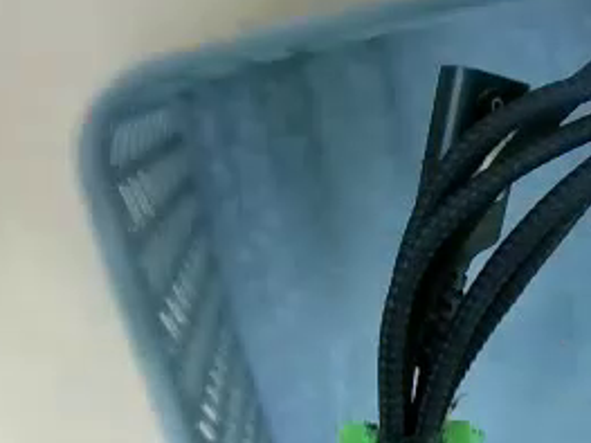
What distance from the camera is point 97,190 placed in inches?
7.79

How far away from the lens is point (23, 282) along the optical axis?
33.5 centimetres

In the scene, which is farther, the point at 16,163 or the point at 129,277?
the point at 16,163

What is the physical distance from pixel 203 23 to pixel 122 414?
6.77 inches

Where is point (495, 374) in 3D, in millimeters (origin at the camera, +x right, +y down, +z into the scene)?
(89, 68, 351)

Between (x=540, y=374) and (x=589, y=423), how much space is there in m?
0.039

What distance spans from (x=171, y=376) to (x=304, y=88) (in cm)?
14.2

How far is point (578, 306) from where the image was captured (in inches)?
13.55

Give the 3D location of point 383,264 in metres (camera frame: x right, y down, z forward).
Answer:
(0.036, 0.018, 0.336)

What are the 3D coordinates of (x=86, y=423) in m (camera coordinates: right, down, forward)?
(-0.096, 0.090, 0.352)

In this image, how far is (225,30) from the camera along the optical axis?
0.314 metres

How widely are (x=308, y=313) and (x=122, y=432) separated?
0.336 ft

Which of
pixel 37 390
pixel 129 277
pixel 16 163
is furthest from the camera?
pixel 37 390

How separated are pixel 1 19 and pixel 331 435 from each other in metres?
0.227

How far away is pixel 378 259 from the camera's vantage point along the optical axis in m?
0.335

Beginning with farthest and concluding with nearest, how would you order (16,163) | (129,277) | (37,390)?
(37,390), (16,163), (129,277)

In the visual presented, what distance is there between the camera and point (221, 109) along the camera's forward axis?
12.45 inches

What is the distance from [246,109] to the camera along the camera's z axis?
0.317 m

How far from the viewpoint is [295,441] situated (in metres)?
0.354

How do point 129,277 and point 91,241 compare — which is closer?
point 129,277

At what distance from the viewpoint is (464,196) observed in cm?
11.6

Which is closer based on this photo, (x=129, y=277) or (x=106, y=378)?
(x=129, y=277)

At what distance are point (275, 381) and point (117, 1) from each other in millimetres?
171
